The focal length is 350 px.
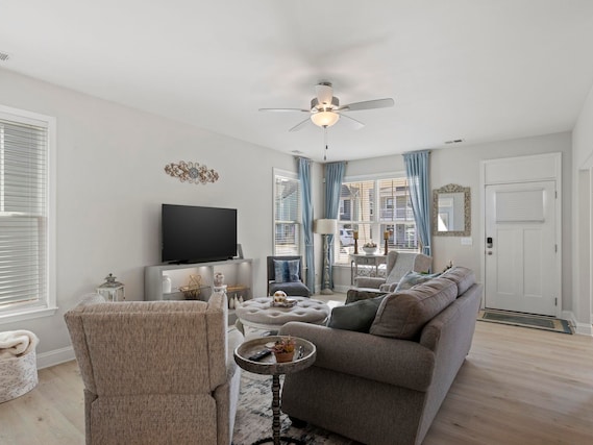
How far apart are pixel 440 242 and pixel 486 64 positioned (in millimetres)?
3571

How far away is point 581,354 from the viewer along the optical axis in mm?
3663

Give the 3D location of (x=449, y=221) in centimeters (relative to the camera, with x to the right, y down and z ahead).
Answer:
(254, -2, 590)

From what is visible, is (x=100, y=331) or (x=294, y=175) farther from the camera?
(x=294, y=175)

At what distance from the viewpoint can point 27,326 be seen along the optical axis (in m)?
3.15

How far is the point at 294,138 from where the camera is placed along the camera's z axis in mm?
5262

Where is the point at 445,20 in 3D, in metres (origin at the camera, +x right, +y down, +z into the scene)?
(0.98, -1.33, 2.33)

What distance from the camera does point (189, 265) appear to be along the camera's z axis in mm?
4303

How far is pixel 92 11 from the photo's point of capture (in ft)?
7.26

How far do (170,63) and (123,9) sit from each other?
2.30 ft

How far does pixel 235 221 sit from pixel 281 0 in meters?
3.32

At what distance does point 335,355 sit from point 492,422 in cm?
125

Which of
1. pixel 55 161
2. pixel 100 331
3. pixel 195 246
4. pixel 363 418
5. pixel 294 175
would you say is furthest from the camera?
pixel 294 175

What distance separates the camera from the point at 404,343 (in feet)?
6.27

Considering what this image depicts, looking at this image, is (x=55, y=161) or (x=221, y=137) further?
(x=221, y=137)

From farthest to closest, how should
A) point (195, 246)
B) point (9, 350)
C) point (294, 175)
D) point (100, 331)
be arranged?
point (294, 175), point (195, 246), point (9, 350), point (100, 331)

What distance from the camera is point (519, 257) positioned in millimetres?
5315

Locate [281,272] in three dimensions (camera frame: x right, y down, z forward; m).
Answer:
(-0.23, 0.77, 5.43)

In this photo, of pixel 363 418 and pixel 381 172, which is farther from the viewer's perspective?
pixel 381 172

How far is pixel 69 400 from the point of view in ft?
8.63

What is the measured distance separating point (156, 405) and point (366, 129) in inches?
162

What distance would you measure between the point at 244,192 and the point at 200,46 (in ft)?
9.72

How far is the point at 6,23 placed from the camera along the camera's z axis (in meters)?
2.34
